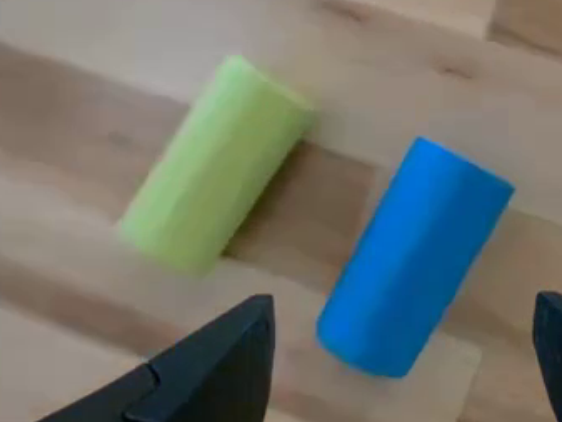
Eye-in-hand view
Someone told to hand over the right one of the blue cylinder at (411, 256) and the light green cylinder at (215, 164), as seen in this photo, gives the blue cylinder at (411, 256). Was that wrong? -> no
After turning the image a quarter turn clockwise, would the light green cylinder at (215, 164) sit below or above the blue cylinder at (411, 256)? -> above
In top-left-origin pixel coordinates, is the y of the light green cylinder at (215, 164) minus the y of the blue cylinder at (411, 256) negative or positive? -> negative
